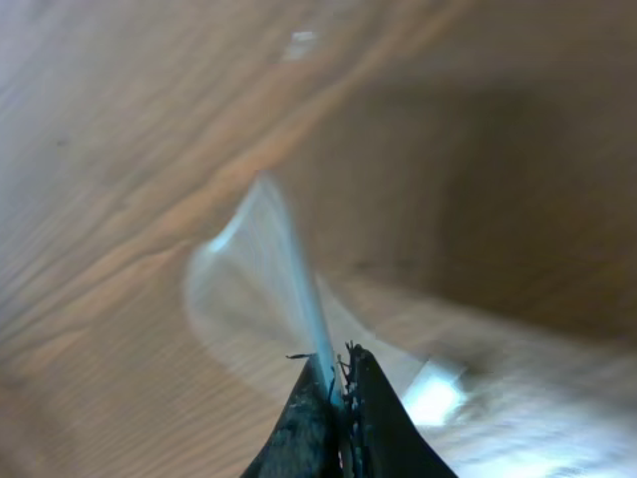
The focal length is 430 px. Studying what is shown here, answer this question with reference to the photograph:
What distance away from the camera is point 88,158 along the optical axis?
28.1 cm

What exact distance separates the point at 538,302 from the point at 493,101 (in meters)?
0.07

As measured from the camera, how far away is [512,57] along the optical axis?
0.507ft

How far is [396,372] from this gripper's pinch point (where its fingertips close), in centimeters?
8.0

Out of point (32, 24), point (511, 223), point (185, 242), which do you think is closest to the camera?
point (511, 223)

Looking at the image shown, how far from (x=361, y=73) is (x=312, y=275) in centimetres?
9.0

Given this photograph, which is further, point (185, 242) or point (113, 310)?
point (113, 310)

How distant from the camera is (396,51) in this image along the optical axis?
0.18m

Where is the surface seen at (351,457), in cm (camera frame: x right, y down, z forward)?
(0.5, 3.0, 6.0)

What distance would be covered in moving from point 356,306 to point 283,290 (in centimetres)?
3.7

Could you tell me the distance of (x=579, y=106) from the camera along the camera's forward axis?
0.14 m

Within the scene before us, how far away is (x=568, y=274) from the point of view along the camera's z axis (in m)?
0.14

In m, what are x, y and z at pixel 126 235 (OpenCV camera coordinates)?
(-0.112, -0.002, 0.254)

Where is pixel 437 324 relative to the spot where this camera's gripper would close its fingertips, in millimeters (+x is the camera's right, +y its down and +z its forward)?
(43, -2, 66)

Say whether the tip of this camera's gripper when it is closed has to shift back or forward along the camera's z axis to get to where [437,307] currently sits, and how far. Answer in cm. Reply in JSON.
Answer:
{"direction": "forward", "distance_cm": 6.6}

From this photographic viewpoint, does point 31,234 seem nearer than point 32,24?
Yes

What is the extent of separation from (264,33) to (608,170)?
0.542 feet

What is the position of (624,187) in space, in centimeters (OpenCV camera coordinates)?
(9.8, -1.6, 13.4)

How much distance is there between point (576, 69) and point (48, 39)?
349 mm

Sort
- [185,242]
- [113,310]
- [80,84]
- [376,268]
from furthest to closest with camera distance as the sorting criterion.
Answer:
[80,84], [113,310], [185,242], [376,268]

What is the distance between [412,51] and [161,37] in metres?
0.16

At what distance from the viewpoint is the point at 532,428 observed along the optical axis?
0.14 m

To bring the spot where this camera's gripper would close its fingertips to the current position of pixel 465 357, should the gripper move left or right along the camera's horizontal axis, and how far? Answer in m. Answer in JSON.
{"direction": "right", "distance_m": 0.051}

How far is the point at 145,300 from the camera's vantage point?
0.24m

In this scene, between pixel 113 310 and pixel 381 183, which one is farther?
pixel 113 310

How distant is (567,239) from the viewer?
0.14 m

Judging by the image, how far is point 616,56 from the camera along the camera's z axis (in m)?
0.14
